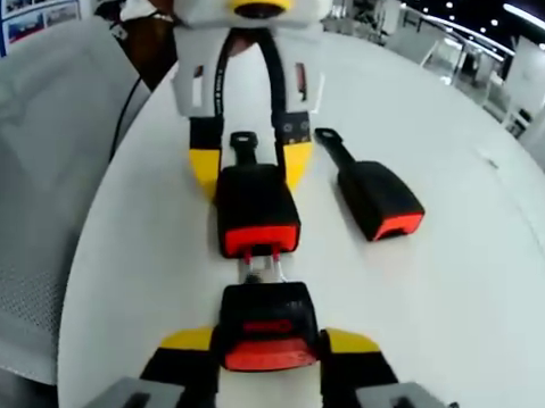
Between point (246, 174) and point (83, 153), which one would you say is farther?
point (83, 153)

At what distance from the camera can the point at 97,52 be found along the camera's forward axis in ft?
0.73

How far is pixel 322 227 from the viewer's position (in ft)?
0.58

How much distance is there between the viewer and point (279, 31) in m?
0.12

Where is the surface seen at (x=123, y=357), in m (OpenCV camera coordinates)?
(-0.087, 0.088, 0.099)

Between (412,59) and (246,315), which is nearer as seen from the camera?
(246,315)

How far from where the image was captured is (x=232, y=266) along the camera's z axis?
14.9 centimetres

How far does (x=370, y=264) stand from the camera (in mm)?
158

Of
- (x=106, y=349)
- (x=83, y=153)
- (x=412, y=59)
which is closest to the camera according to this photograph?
(x=106, y=349)

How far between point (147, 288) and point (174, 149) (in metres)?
0.15

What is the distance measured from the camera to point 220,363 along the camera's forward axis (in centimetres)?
9.5

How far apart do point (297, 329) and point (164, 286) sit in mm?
86

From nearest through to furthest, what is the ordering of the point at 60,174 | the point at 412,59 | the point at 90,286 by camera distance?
the point at 90,286, the point at 60,174, the point at 412,59

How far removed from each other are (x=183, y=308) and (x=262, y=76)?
0.41 meters

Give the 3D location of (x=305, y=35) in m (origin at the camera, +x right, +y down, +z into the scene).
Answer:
(0.022, -0.107, 0.125)

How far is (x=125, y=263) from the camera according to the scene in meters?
0.14

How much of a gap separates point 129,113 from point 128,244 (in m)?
0.25

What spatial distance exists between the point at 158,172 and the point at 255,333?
0.557ft

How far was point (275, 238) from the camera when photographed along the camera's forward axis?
144 mm

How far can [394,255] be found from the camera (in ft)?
0.54

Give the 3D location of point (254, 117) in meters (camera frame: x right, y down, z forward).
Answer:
(-0.021, -0.107, 0.285)

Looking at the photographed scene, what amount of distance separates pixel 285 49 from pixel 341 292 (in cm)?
15.8

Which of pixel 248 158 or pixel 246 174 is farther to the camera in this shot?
pixel 248 158
